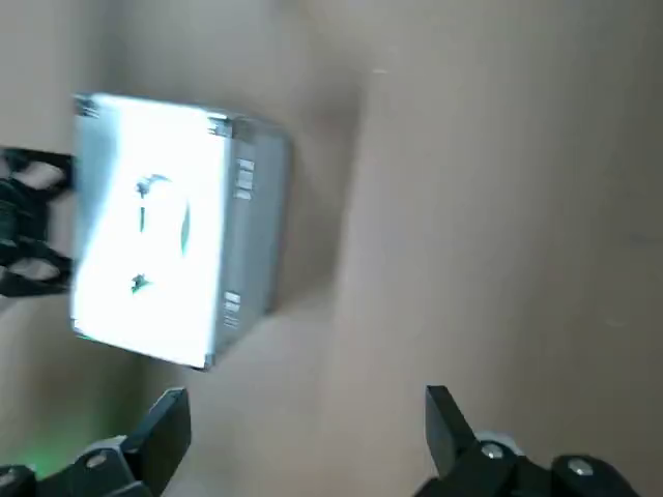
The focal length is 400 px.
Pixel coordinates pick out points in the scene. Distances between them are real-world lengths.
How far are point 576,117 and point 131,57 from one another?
0.536 metres

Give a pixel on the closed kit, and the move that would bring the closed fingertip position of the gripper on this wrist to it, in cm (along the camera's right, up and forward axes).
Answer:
[170, 227], offset (-14.1, 7.6, 21.2)

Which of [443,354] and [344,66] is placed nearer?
[344,66]

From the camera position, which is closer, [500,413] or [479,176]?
[479,176]

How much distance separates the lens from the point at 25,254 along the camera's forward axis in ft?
1.278

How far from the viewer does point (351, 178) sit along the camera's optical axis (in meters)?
0.480

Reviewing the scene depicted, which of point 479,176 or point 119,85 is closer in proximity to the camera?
point 479,176

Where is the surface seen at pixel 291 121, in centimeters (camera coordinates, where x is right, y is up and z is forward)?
(-5.0, 15.5, 48.3)

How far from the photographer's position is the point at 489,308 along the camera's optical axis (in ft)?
1.550

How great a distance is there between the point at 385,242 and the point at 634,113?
28.9 cm

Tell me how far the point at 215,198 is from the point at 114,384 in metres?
0.429

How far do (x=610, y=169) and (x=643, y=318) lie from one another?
0.556 feet

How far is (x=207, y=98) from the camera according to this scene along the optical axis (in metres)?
0.499

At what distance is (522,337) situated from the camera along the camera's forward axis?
470mm

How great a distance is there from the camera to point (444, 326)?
48.8 cm

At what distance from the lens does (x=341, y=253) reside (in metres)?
0.499

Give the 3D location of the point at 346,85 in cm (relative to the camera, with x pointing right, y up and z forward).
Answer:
(1.6, 19.1, 46.2)

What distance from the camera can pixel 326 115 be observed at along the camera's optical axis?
0.473m
